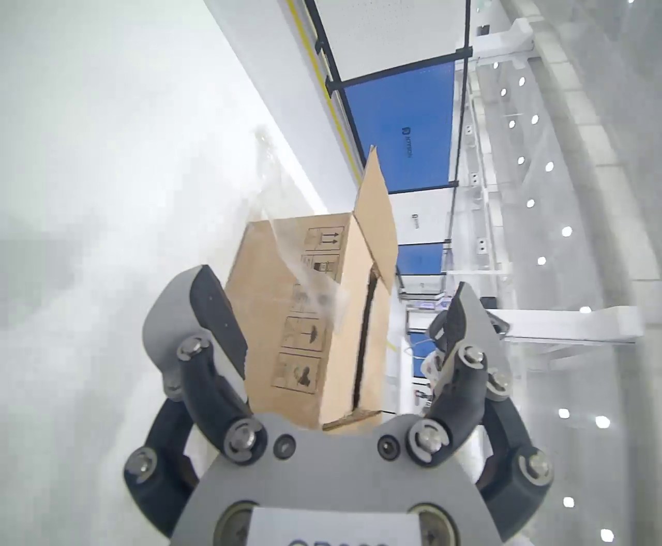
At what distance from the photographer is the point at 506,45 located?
448.6 cm

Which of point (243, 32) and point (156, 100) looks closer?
point (156, 100)

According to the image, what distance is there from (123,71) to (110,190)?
111 millimetres

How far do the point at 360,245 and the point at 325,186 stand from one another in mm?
1969

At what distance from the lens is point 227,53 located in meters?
0.311

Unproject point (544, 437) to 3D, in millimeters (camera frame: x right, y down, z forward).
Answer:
(4434, 3530, 4910)

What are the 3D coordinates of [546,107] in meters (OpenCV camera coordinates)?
(4.509, -3.587, 4.939)

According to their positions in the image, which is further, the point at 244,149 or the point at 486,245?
the point at 486,245

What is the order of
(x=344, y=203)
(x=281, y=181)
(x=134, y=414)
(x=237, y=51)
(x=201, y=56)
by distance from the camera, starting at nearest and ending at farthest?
(x=134, y=414), (x=201, y=56), (x=281, y=181), (x=237, y=51), (x=344, y=203)

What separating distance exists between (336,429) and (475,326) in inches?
7.92

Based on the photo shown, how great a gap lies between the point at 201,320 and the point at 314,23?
8.290 ft

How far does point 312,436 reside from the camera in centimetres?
6.1

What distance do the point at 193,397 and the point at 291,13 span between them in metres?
2.313

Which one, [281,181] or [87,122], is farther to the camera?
[281,181]

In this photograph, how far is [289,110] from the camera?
5.224 feet

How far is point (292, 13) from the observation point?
154.4 centimetres

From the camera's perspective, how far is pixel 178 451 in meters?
0.067

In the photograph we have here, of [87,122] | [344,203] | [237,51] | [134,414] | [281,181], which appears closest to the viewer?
[87,122]

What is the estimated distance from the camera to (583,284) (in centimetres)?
447.1

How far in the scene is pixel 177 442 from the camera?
0.223 ft

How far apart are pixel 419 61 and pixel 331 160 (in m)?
1.012

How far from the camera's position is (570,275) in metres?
4.774

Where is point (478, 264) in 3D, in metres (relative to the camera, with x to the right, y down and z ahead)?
(3.560, -0.212, 6.207)
